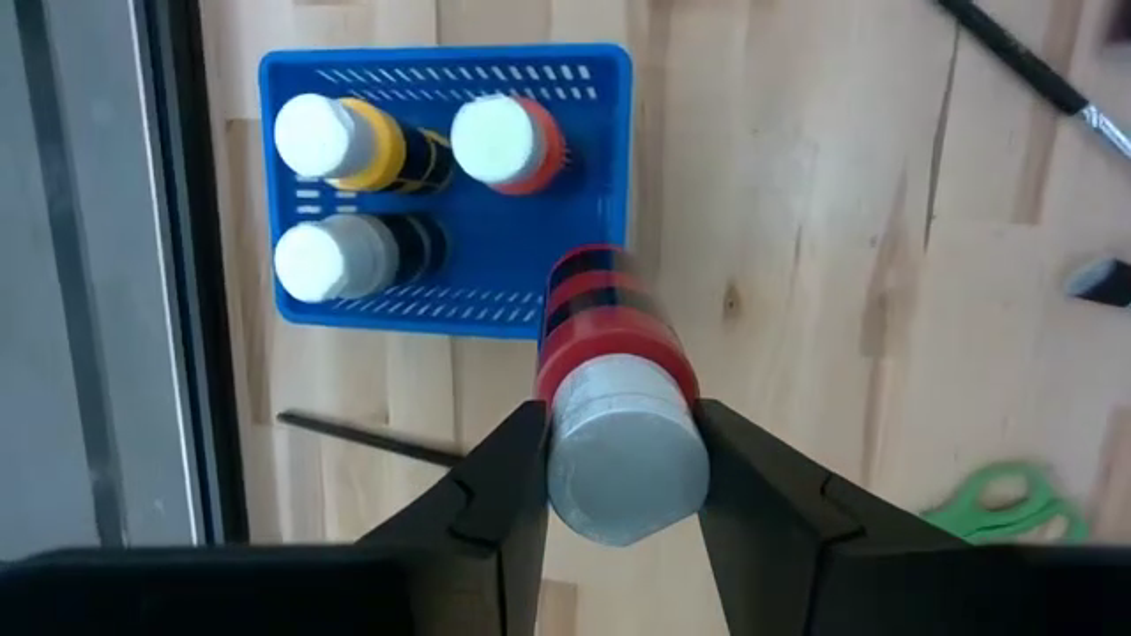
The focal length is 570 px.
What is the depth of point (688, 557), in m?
0.305
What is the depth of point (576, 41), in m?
0.262
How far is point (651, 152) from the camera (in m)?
0.266
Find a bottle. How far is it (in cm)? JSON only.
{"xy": [343, 143], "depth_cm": 18.7}
